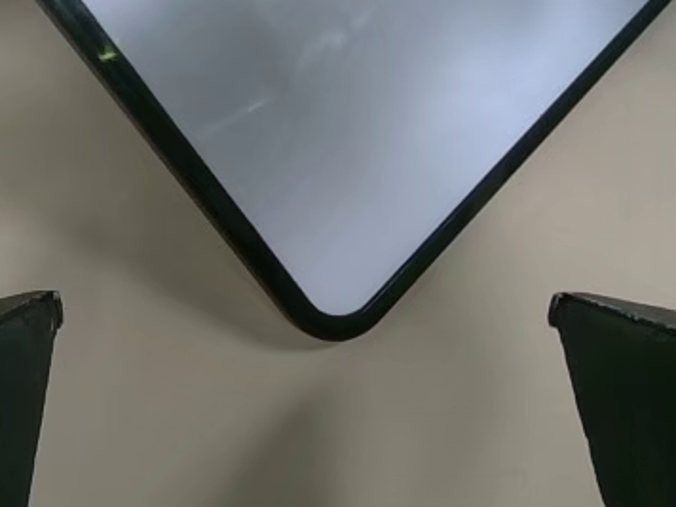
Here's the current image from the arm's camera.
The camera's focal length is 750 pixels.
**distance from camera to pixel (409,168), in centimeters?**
roughly 13.8 cm

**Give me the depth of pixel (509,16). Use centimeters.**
roughly 14.8 cm

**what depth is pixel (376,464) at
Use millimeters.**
roughly 135 mm

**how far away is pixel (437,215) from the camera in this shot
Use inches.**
roughly 5.5 in

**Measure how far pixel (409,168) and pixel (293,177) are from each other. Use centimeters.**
roughly 2.3 cm

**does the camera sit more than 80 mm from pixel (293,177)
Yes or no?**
yes

